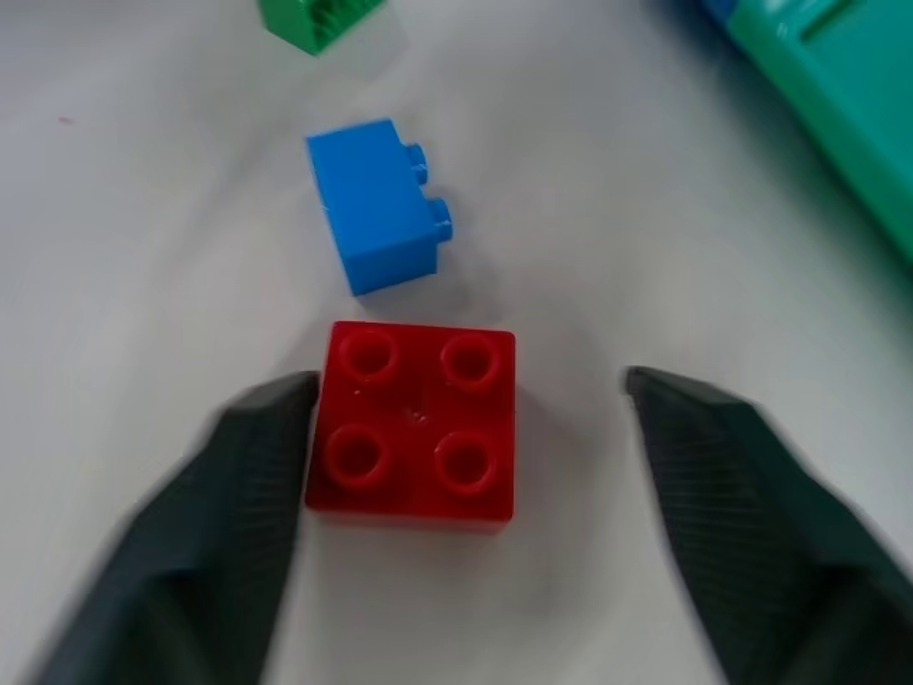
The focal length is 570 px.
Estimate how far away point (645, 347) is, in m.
0.114
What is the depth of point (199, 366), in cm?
11.5
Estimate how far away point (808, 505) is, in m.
0.063
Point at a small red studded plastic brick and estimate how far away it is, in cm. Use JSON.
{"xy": [414, 425], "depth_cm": 9.1}
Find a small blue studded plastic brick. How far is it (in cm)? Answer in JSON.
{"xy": [375, 204], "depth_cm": 11.2}
